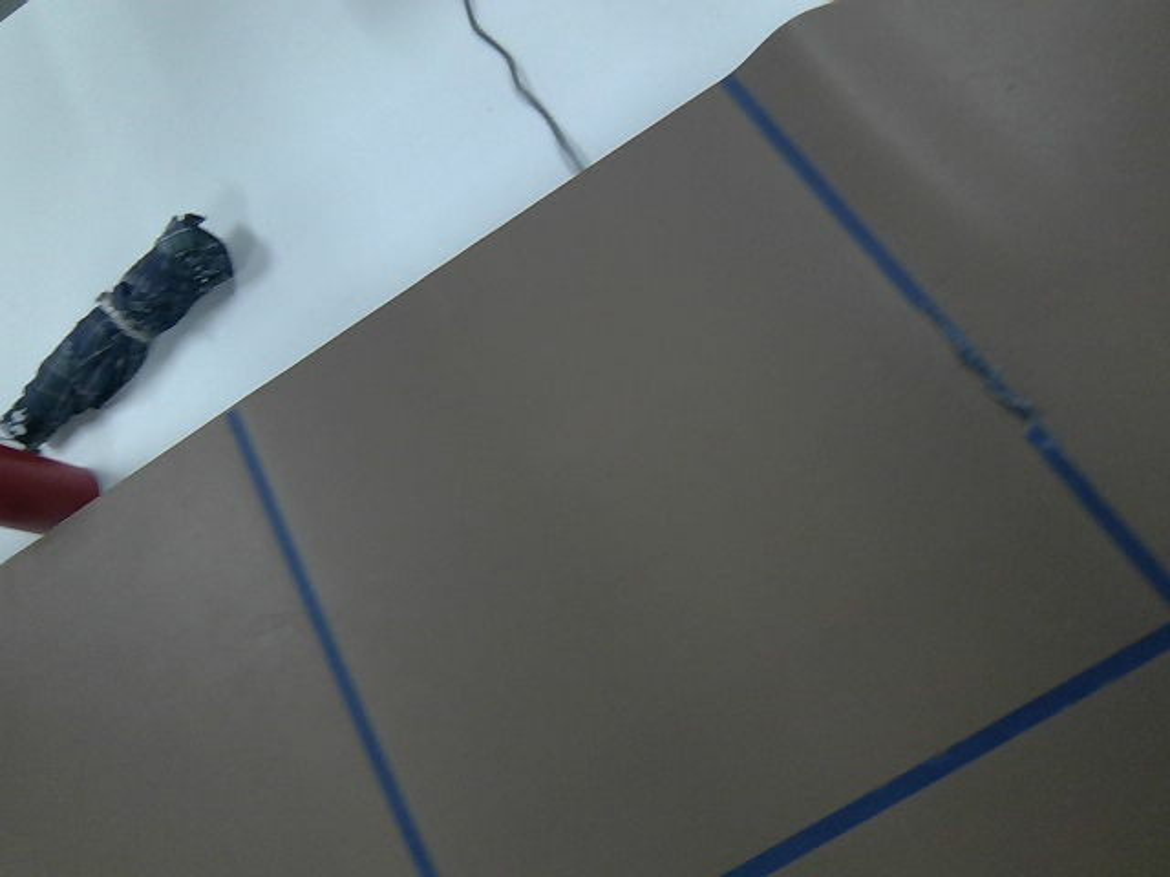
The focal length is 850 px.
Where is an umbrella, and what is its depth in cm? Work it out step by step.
Location: (185, 265)
Edges: (87, 314), (139, 365)
Apparent size = sqrt((139 - 87)**2 + (365 - 314)**2) = 73 px
Real size ~ 5.3 cm
Distance = focal length * real size / apparent size = 850 * 5.3 / 73 = 61.7 cm
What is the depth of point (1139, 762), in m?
0.35
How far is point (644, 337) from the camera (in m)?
0.48
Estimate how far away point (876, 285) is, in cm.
44.5
